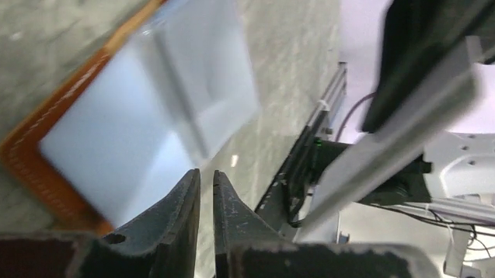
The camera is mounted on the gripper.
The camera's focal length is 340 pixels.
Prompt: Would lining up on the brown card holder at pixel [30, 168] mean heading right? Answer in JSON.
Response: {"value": false}

